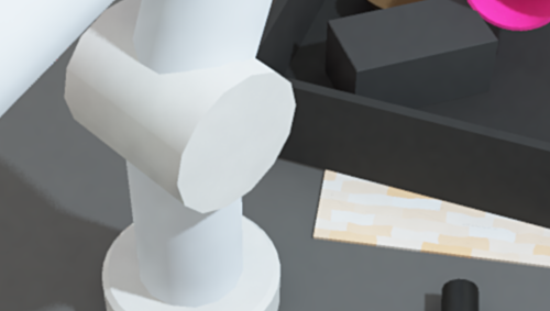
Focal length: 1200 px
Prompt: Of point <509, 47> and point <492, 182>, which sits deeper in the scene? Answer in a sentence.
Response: Point <509, 47> is deeper.

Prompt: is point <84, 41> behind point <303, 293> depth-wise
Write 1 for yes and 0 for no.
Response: 0

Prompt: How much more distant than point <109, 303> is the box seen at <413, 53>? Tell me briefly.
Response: Looks like 134mm.

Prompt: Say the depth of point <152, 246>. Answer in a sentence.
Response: That's 741mm.

